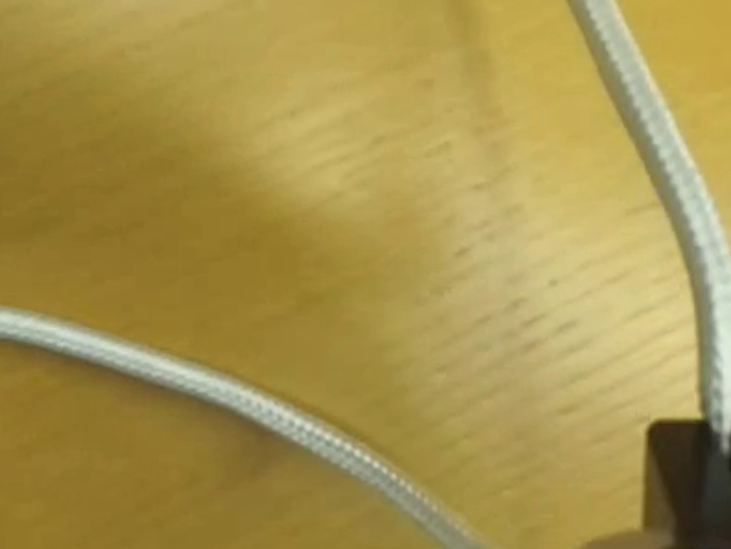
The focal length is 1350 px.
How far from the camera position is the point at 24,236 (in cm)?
25.9

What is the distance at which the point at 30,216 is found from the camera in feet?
0.85

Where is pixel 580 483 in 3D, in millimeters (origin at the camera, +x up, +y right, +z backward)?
(-45, 47, -288)

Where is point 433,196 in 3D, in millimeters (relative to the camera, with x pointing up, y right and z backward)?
(16, 14, -270)

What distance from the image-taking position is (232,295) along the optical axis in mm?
267

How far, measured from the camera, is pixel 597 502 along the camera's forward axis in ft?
0.95

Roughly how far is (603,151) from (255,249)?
73 millimetres

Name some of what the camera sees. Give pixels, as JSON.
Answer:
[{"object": "white string", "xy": [638, 89]}]

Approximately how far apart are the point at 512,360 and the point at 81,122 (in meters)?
0.10

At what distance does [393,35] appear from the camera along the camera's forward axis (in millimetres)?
263

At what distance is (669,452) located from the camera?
6.17 inches

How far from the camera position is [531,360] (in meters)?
0.28

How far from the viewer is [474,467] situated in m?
0.28

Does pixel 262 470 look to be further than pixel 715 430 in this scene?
Yes

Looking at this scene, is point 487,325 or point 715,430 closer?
point 715,430

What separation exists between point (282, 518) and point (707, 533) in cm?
15.6

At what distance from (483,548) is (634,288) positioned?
6.4 centimetres
